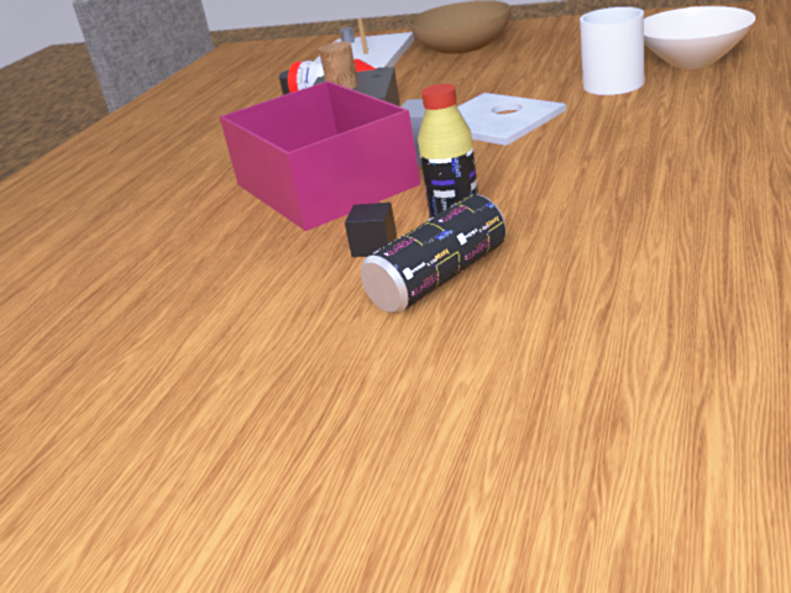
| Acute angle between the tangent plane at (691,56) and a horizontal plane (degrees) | 46 degrees |
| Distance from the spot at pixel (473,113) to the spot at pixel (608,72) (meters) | 0.173 metres |
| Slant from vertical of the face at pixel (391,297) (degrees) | 0 degrees |
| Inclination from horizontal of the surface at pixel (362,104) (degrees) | 90 degrees |
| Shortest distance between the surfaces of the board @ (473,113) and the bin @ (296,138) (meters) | 0.096 metres |
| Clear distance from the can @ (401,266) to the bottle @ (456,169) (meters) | 0.004 metres |
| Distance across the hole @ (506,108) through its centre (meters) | 0.038 metres |
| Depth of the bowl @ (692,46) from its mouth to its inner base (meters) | 0.048 metres |
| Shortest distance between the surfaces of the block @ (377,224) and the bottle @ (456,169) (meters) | 0.034 metres |
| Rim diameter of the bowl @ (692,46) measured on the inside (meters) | 0.143 metres |
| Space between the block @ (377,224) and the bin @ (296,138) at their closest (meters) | 0.060 metres |
